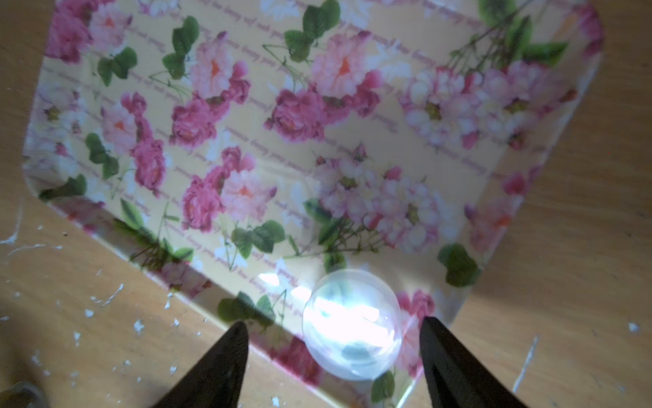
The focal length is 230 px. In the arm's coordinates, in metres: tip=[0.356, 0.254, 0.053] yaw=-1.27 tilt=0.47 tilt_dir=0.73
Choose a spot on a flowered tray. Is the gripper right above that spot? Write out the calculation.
Flowered tray: at (266, 143)
Spot straight below the gripper: (345, 293)
Error right in the picture ≈ -0.048 m
Error up in the picture ≈ 0.082 m
Picture right, in the arm's axes = (cos(yaw), sin(yaw)) = (cos(-1.27), sin(-1.27)) = (0.296, -0.955)
Picture up, in the arm's axes = (-sin(yaw), cos(yaw)) = (0.955, 0.296)
Move = error right × picture right + error up × picture up = -0.048 × (0.296, -0.955) + 0.082 × (0.955, 0.296) = (0.064, 0.070) m
Target = tip + move = (0.356, 0.254) + (0.064, 0.070) = (0.420, 0.324) m
Distance to move = √(0.064² + 0.070²) = 0.095 m
Lined up (within 0.02 m)? 0.095 ≥ 0.02, so no
